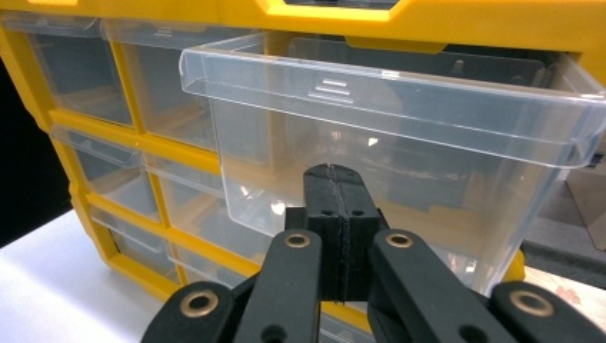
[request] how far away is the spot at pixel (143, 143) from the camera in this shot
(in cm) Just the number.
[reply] 23.8
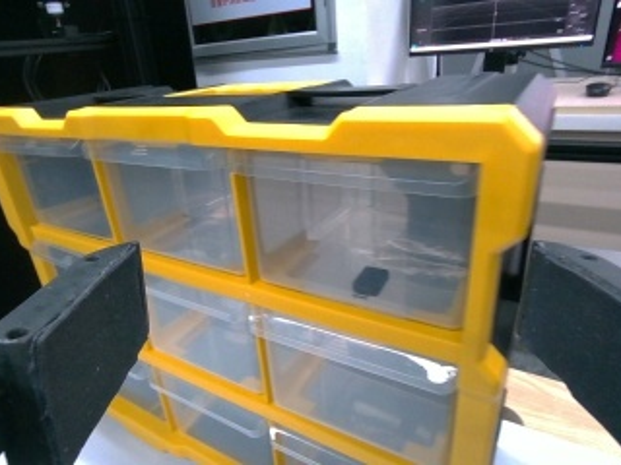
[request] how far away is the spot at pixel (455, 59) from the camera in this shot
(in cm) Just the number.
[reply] 194.2
